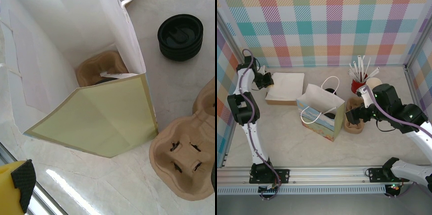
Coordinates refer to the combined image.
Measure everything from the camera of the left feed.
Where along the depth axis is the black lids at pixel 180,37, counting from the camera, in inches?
Looks like 16.1 in.

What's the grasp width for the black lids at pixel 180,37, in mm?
Just about 88 mm.

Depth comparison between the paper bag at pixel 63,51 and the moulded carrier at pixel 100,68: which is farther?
That's the moulded carrier.

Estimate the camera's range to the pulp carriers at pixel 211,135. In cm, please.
The camera is 28.7 cm from the pulp carriers at pixel 211,135.

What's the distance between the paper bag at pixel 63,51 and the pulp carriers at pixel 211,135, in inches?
It's about 11.9 in.

